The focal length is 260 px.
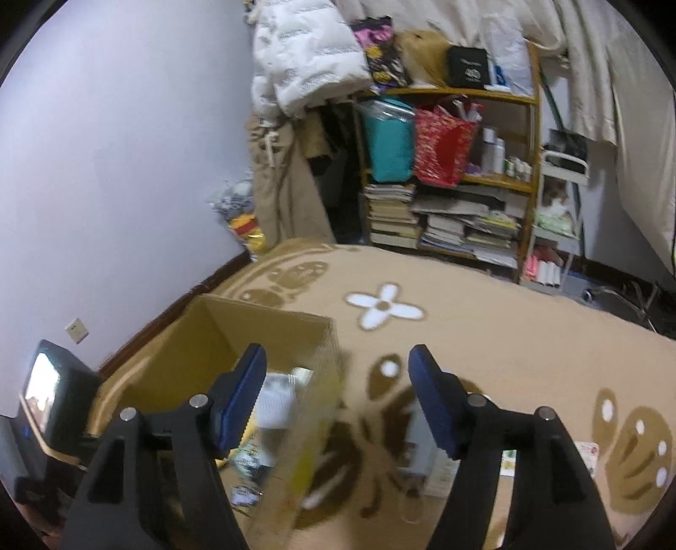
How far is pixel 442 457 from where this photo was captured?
177 millimetres

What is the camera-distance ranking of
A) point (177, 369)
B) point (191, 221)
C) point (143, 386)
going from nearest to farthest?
point (143, 386) < point (177, 369) < point (191, 221)

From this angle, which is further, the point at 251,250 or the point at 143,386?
the point at 251,250

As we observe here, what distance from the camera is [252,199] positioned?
107.4 centimetres

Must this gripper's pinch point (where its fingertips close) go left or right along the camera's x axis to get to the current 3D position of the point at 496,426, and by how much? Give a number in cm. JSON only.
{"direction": "right", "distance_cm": 4.7}

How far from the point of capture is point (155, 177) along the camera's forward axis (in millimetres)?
829

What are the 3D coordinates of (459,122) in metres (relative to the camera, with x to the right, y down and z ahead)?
(0.379, -0.489, 0.630)

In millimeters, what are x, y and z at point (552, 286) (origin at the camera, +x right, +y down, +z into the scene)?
(862, 19, 774)

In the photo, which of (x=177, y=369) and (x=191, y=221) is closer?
(x=177, y=369)

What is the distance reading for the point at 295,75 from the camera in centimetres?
55.0

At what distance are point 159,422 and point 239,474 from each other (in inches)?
7.69

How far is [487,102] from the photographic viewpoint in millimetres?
734

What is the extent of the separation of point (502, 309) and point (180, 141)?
1.239 metres

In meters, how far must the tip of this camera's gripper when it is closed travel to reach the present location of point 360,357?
0.172

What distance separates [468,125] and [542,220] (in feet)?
1.406

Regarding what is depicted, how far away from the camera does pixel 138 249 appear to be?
85.7 cm

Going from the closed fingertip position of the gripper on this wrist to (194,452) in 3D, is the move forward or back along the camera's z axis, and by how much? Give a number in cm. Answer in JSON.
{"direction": "back", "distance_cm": 7.8}

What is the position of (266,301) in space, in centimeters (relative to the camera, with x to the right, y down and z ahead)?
(-11.6, 3.2, 42.2)

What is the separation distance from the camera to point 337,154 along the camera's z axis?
1.073 m

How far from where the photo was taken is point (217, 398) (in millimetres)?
76

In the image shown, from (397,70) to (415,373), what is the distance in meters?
1.046

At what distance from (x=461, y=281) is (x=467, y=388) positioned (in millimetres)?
191

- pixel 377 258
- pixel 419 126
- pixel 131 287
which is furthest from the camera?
pixel 131 287

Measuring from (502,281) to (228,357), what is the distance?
0.419m

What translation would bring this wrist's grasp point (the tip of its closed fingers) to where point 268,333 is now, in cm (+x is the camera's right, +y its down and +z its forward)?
(-6.4, 1.2, 10.8)

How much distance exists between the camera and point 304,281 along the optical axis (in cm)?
44.3

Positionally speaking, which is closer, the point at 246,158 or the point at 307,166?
the point at 307,166
